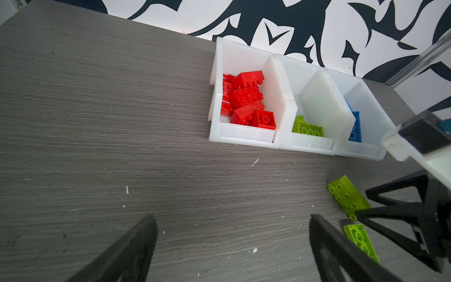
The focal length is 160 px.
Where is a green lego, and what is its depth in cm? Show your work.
Pixel: (342, 188)
Edge pixels: (340, 204), (357, 190)
Apparent span = sqrt((357 - 340)^2 + (204 - 190)^2) = 22 px
Real span ≈ 3.5 cm
Depth = focal length * real span / apparent span = 160 * 3.5 / 22 = 25.5 cm
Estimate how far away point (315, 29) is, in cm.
48.6
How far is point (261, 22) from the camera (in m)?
0.453
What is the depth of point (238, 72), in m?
0.343
